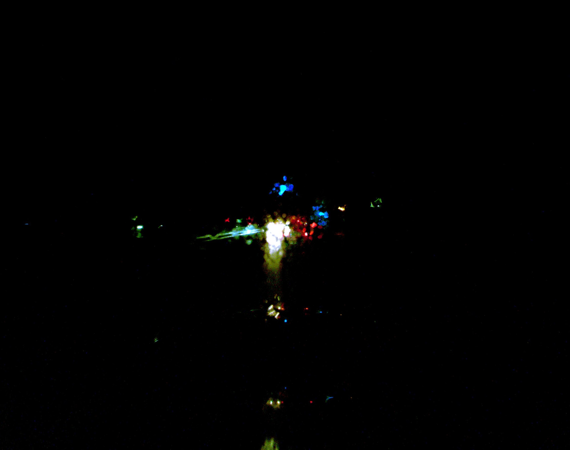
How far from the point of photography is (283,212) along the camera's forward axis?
1270cm

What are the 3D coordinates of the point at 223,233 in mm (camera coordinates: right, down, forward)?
(-14126, 1969, 45969)

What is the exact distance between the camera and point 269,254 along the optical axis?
10852 mm

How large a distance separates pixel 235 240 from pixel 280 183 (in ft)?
88.9

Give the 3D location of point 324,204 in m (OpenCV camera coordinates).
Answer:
(3.82, -2.03, 23.00)

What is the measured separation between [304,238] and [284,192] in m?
11.3

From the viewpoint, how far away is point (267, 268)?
298 inches

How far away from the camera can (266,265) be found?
799 cm

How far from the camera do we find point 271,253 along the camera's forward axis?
11150 mm

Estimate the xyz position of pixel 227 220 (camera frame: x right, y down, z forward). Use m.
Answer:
(-13.31, -0.59, 46.23)

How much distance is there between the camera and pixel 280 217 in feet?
41.3

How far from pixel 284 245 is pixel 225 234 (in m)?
36.0

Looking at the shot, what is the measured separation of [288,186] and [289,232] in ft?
37.6

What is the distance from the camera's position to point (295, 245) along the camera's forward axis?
12540mm

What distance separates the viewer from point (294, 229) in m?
12.6

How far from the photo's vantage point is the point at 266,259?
9.29 meters
